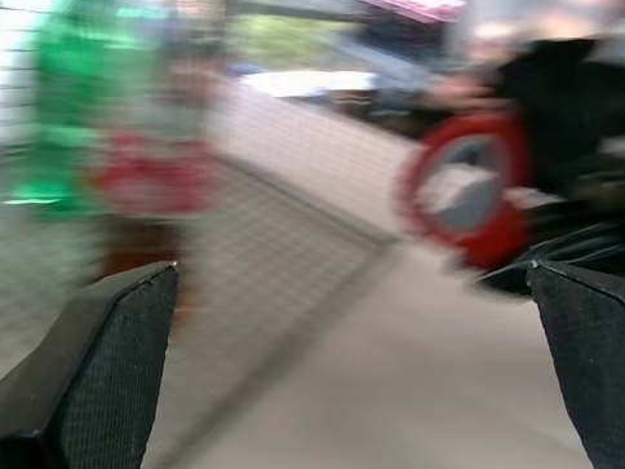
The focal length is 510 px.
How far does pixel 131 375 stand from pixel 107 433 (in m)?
0.010

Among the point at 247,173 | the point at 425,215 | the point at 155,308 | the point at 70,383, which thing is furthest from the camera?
the point at 247,173

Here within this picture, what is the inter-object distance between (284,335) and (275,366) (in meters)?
0.026

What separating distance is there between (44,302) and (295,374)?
12.9cm

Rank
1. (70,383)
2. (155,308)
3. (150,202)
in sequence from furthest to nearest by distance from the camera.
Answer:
(150,202) > (155,308) > (70,383)

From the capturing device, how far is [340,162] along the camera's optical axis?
559 millimetres

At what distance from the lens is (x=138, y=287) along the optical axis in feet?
0.268

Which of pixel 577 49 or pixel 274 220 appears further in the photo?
pixel 274 220

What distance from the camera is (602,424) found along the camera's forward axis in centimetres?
7.6

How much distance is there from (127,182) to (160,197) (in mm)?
17

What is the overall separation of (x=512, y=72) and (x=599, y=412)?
0.169 metres

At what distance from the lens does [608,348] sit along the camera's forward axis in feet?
0.250

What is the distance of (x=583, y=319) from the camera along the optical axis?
8.4cm

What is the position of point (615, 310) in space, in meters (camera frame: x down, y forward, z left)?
(0.011, 0.076, -0.045)

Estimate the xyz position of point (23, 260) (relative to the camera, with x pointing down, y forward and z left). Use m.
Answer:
(0.014, 0.273, 0.156)

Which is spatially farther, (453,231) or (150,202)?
(150,202)

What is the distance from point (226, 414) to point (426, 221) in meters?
0.123

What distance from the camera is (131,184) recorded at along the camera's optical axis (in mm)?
206

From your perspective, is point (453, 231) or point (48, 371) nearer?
point (48, 371)

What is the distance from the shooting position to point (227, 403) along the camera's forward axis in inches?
8.97

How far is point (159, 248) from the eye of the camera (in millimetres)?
235

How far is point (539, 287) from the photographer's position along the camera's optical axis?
3.94 inches

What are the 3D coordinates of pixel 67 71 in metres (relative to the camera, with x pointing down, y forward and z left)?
(-0.085, 0.265, 0.128)
